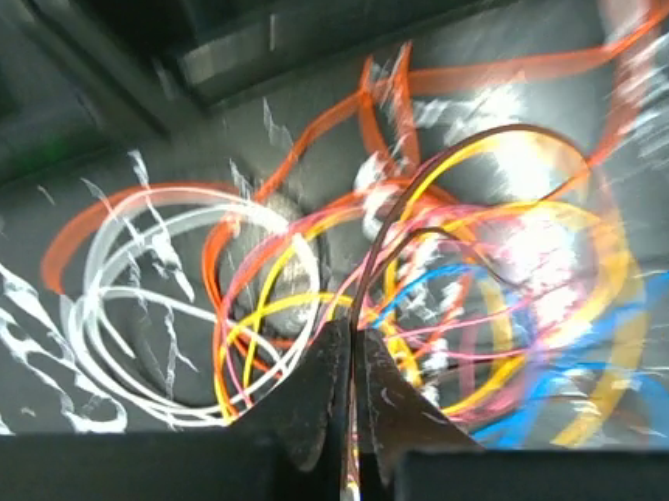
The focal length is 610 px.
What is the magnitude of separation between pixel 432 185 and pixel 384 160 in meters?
0.019

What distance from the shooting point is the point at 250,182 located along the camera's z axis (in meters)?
0.228

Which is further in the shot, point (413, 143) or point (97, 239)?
point (97, 239)

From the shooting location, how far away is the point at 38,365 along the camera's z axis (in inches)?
10.35

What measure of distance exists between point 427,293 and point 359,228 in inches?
1.41

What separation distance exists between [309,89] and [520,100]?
0.074 m

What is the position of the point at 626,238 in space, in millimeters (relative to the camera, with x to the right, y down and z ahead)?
(105, -5, 212)

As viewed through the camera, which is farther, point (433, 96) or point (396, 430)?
point (433, 96)

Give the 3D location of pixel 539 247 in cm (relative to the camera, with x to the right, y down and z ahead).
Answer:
(7.5, -0.1, 21.8)

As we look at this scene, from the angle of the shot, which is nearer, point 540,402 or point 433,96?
point 433,96

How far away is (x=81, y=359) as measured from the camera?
0.848 ft

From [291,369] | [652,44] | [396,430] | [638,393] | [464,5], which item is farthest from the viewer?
[638,393]

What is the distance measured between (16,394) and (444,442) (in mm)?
248

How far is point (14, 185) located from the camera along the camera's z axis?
0.796ft

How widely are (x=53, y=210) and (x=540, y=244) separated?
18.8 centimetres

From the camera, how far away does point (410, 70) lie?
20.8 centimetres

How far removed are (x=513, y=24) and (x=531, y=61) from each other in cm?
1.4

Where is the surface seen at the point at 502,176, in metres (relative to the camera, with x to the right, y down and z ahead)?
(0.060, -0.026, 0.213)

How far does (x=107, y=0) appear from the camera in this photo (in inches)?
6.37

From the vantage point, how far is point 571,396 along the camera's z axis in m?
0.231

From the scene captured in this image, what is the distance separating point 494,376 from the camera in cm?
23.3

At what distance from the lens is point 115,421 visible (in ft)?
0.868

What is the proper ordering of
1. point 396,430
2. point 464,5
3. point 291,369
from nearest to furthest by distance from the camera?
1. point 396,430
2. point 291,369
3. point 464,5
